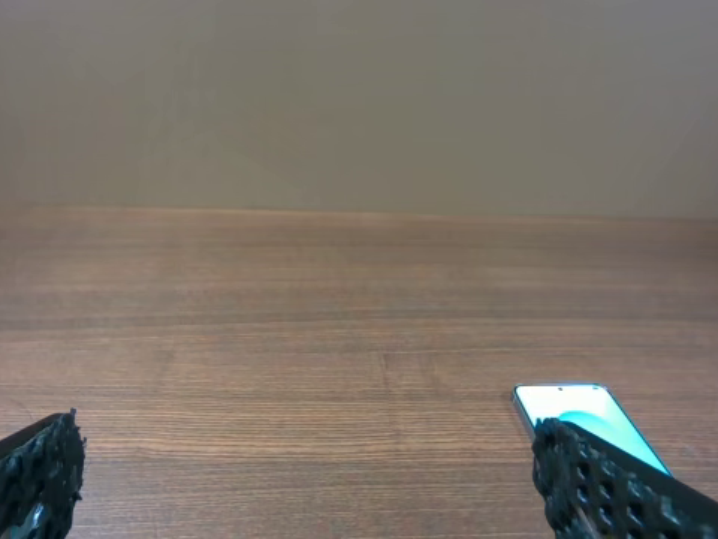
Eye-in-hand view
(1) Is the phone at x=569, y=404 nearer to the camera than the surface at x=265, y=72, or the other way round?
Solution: The phone at x=569, y=404
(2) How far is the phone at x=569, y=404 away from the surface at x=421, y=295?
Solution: 166 millimetres
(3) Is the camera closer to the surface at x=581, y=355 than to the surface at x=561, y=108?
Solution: Yes
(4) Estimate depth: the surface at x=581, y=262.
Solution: 560 millimetres
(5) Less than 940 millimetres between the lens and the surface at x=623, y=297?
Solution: Yes
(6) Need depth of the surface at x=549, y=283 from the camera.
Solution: 514 millimetres
